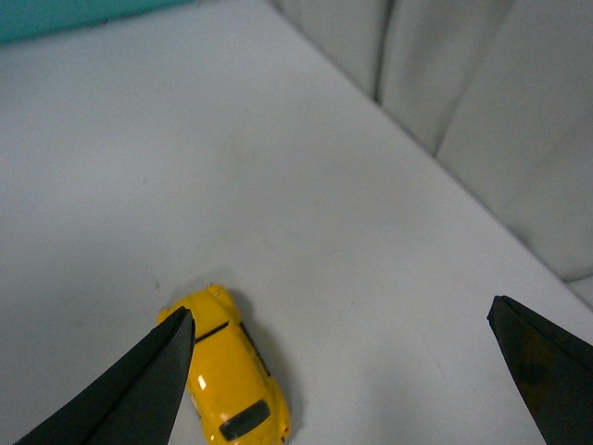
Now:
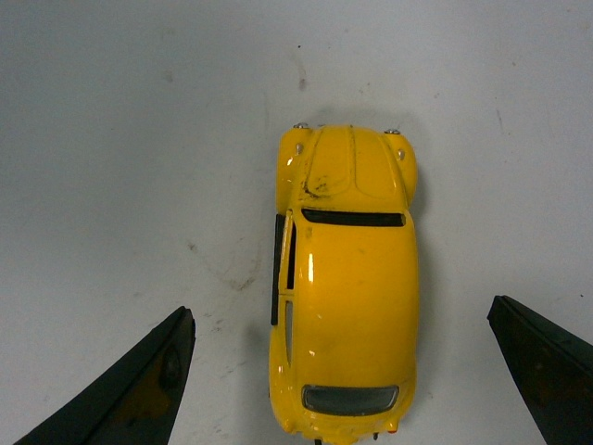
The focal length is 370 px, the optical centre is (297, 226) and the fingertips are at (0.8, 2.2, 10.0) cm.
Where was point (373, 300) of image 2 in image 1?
[228, 367]
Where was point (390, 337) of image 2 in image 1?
[245, 379]
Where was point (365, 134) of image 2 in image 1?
[196, 295]
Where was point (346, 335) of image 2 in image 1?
[224, 391]
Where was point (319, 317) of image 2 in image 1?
[204, 385]
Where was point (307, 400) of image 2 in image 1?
[227, 436]
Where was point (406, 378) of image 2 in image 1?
[266, 392]
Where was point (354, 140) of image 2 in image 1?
[191, 300]
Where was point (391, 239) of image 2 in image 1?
[223, 336]
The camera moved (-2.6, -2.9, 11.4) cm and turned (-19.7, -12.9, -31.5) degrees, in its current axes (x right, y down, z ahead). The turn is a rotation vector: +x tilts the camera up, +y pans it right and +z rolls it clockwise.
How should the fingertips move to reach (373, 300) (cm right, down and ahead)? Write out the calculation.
In image 1: (228, 367)
Lens distortion: small
With the camera's turn undone = (228, 367) rotated by (19.7, 12.9, 31.5) degrees = (285, 207)
Shift in y = 207 - 300 = -93 px
Pixels from centre = 207 - 226 = -19 px
Depth = (focal length * move down - pixels from centre * move ahead) / shift = (370 * (-2.9) - (-19) * 11.4) / (-93) = (-1073 - (-216.6)) / (-93) = -856.4 / (-93) = 9.2 cm
Right of the camera = (x - centre x) * depth / focal length = (373 - 297) * 9.2 / 370 = 1.9 cm
Down from the camera = (y - centre y) * depth / focal length = (300 - 226) * 9.2 / 370 = 1.8 cm
From the fingertips = (right, down, depth) - fingertips = (1.9, 1.8, 9.2) - (0.8, 2.2, 10.0) = (1.1, -0.4, -0.8) cm
Is that point where the fingertips would close? yes
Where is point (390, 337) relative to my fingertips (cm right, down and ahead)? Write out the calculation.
In image 1: (245, 379)
Lens distortion: small
With the camera's turn undone = (245, 379) rotated by (19.7, 12.9, 31.5) degrees = (293, 224)
Shift in y = 224 - 337 = -113 px
Pixels from centre = 224 - 226 = -2 px
Depth = (focal length * move down - pixels from centre * move ahead) / shift = (370 * (-2.9) - (-2) * 11.4) / (-113) = (-1073 - (-22.8)) / (-113) = -1050.2 / (-113) = 9.3 cm
Right of the camera = (x - centre x) * depth / focal length = (390 - 297) * 9.3 / 370 = 2.3 cm
Down from the camera = (y - centre y) * depth / focal length = (337 - 226) * 9.3 / 370 = 2.8 cm
From the fingertips = (right, down, depth) - fingertips = (2.3, 2.8, 9.3) - (0.8, 2.2, 10.0) = (1.5, 0.6, -0.7) cm
Is that point where the fingertips would close? yes
